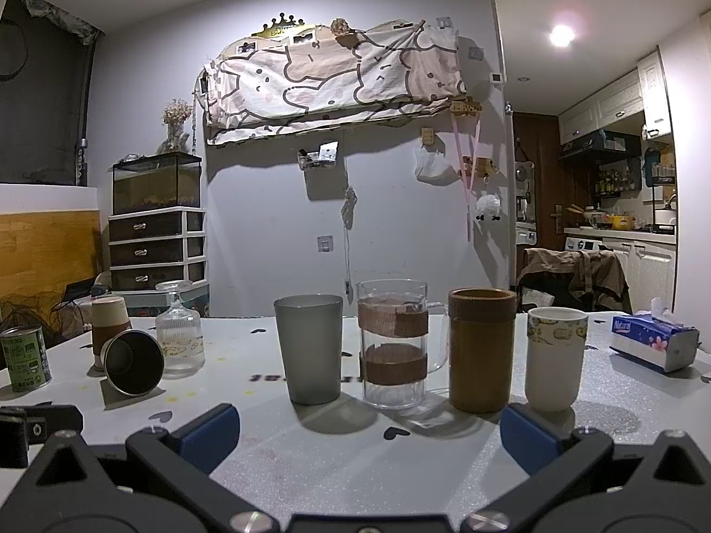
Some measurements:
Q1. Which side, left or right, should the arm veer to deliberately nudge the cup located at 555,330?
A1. right

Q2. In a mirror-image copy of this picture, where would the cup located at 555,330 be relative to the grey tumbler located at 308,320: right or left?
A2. left

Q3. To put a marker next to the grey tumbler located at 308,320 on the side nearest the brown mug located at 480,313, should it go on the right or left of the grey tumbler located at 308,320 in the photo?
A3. right

